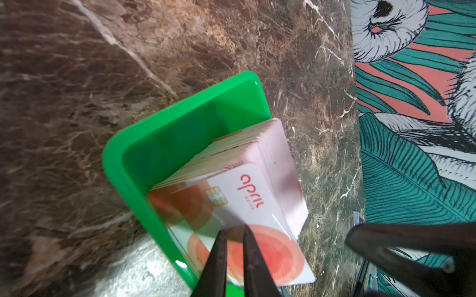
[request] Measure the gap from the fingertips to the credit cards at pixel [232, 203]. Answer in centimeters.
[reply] About 3 centimeters straight-line.
